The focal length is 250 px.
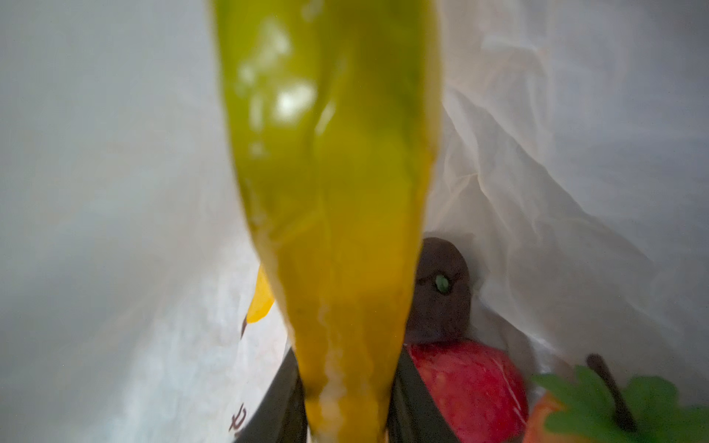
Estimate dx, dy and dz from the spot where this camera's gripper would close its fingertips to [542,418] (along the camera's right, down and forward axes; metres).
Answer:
(0.086, 0.035, 0.017)

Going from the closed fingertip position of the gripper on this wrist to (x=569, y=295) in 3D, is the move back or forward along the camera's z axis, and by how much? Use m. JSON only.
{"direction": "forward", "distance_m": 0.023}

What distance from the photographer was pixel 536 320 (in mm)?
125

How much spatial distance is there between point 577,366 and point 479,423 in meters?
0.050

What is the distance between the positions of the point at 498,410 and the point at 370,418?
8.0cm

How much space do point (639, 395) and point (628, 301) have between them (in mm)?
33

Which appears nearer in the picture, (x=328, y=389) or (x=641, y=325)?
(x=328, y=389)

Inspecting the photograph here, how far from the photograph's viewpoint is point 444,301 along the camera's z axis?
0.448 ft

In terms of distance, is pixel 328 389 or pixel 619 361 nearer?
pixel 328 389

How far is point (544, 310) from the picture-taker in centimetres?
12.4

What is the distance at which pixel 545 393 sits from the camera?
0.378ft

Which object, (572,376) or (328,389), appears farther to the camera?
(572,376)

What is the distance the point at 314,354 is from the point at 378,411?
0.025 meters

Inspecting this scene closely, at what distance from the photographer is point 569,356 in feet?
0.372

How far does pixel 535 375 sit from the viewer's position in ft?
0.391

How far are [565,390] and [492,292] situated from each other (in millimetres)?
47

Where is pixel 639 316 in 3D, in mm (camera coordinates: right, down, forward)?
(119, 39, 101)

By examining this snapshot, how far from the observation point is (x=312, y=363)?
6.5 centimetres

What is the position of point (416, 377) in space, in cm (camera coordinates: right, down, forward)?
(1.7, 3.7, 6.1)

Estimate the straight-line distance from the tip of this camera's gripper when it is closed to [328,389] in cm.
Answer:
3.0

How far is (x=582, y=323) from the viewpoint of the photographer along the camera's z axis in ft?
0.371

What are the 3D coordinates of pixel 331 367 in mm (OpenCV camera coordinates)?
(-5, 37, 64)

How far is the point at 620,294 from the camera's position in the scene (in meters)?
0.106
